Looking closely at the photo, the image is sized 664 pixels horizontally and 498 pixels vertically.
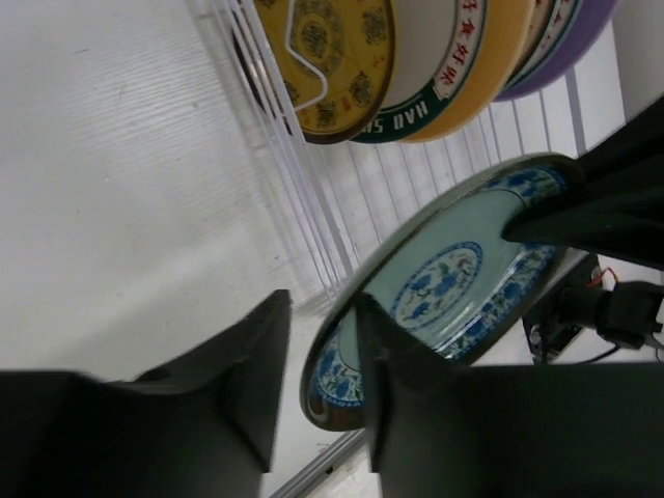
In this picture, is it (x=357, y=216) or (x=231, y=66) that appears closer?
(x=231, y=66)

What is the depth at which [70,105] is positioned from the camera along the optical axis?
0.288m

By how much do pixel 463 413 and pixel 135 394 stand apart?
0.034m

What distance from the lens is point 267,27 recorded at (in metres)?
0.311

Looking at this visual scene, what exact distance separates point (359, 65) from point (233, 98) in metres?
0.122

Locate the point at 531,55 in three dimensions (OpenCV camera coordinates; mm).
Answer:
(153, -155, 312)

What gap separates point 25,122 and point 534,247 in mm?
334

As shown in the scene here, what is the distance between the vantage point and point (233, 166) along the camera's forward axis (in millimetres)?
353

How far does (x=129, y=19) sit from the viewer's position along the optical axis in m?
0.300

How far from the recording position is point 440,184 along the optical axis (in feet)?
1.566

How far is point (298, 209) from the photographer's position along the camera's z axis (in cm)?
38.9

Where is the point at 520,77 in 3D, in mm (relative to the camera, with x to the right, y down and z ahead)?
(152, -145, 329)

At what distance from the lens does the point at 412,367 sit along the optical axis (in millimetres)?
78

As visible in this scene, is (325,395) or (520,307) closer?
(325,395)

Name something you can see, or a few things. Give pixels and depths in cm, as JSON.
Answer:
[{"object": "lavender plate", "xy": [570, 53], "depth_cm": 31.7}, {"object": "brown-and-yellow plate", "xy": [332, 43], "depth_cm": 28.7}, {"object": "pale yellow plate", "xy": [498, 62], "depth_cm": 25.4}]

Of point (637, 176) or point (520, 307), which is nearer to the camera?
point (637, 176)

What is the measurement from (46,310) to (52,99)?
152 millimetres

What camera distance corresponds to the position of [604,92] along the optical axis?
0.632 metres
